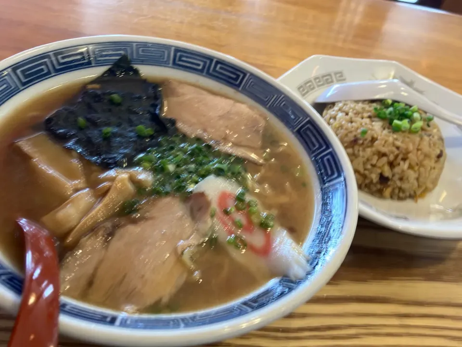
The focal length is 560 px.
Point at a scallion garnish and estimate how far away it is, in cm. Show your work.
Position in the image: (400, 116)
Edges: (374, 112), (432, 120)
Size in pixels = sqrt((432 - 374)**2 + (120 - 112)**2) = 59 px
Actual size ~ 4.4 cm
Depth = focal length * actual size / size in pixels = 560 * 4.4 / 59 = 41.8 cm
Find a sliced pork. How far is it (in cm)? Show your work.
Position in the image: (132, 260)
Edges: (72, 295), (195, 222)
Size in pixels = sqrt((195 - 72)**2 + (295 - 222)**2) = 143 px
Actual size ~ 7.5 cm
Depth = focal length * actual size / size in pixels = 560 * 7.5 / 143 = 29.4 cm
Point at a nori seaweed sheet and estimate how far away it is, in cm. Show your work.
Position in the image: (112, 117)
Edges: (57, 140), (161, 97)
Size in pixels = sqrt((161 - 57)**2 + (140 - 97)**2) = 113 px
Actual size ~ 7.3 cm
Depth = focal length * actual size / size in pixels = 560 * 7.3 / 113 = 36.2 cm
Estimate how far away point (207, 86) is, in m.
0.397
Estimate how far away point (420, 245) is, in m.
0.361
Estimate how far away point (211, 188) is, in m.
0.325
